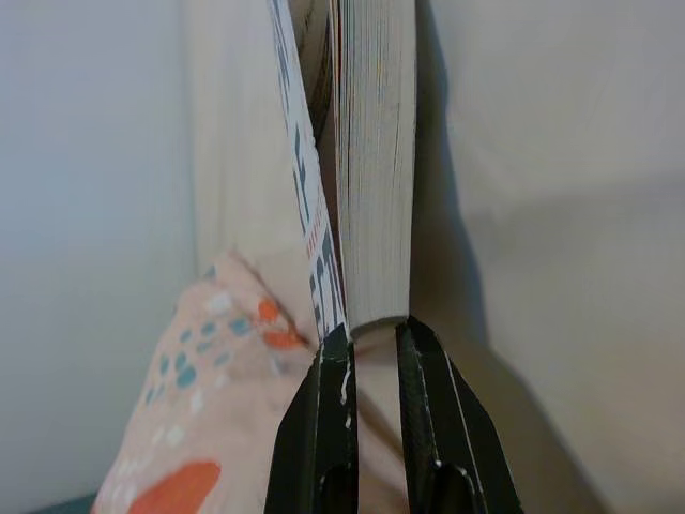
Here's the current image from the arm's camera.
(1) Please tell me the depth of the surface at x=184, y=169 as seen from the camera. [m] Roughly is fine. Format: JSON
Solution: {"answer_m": 0.79}
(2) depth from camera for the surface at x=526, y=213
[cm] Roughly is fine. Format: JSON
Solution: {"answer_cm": 9}
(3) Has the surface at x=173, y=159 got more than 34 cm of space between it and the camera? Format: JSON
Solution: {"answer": true}
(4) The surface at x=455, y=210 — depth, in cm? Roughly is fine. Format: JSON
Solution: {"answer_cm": 11}
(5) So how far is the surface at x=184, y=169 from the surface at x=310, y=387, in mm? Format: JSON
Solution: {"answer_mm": 781}
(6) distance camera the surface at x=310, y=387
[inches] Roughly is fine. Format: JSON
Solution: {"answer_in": 3}
